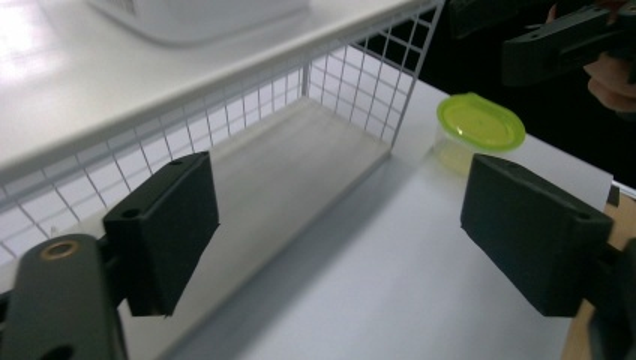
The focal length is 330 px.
Query: Estimate how far from the lens the yellow-green lid @ (480, 119) is. I need it in cm. No need to be exact. Digits only.
Result: 39
Query: What's the depth of the spot at (366, 62) in this frame, in cm? No need to be exact. Digits only.
Result: 59
Query: Give me the range from the camera to the spot at (323, 111). I need it in cm. No need to be exact. Digits only.
Result: 45
Query: The spot at (254, 293) is how far from the camera, in cm? No need to be exact. Digits only.
Result: 29
Query: Find the distance between the spot at (254, 293) and the yellow-green lid @ (480, 119). I need it in cm. No need to be exact. Digits only.
Result: 33
